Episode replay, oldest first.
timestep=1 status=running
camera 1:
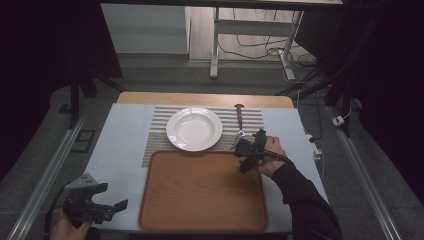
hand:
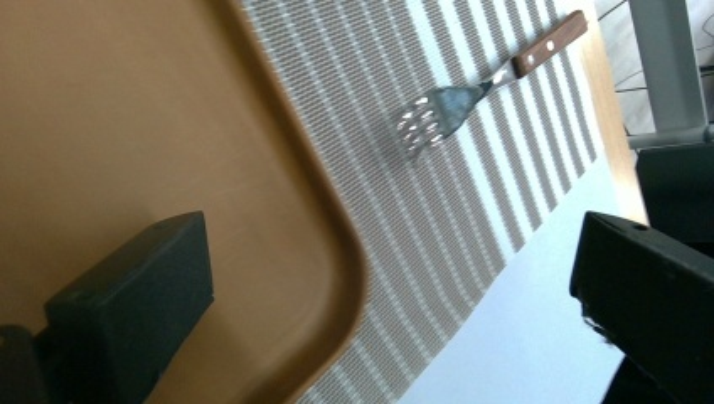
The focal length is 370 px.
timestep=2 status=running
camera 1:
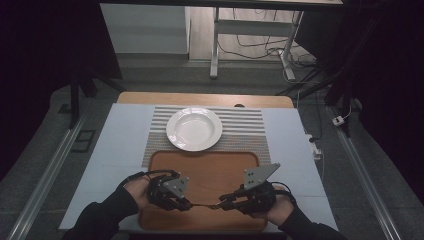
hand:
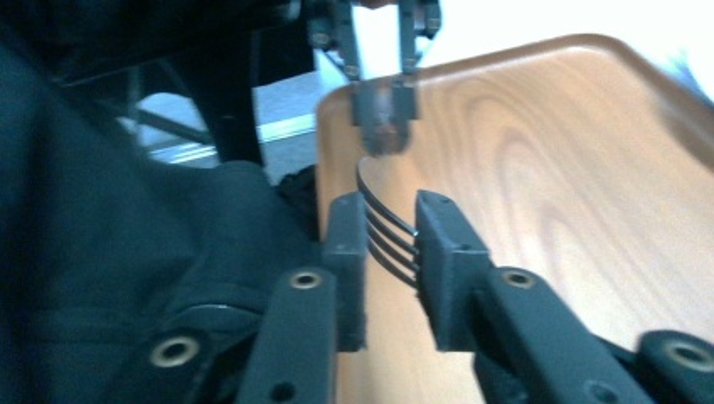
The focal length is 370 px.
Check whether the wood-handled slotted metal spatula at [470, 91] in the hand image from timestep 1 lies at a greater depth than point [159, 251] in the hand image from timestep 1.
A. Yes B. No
A
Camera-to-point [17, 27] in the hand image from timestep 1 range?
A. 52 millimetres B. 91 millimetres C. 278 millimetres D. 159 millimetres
B
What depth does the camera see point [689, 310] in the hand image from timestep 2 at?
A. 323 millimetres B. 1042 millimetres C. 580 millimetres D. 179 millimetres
D
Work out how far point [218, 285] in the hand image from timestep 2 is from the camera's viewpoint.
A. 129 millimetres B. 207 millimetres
B
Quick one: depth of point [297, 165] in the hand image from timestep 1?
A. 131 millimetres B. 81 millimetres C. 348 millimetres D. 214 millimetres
A
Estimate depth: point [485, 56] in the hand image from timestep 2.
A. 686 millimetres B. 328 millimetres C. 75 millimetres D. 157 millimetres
B
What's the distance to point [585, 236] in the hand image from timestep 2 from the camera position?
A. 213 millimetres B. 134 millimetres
A
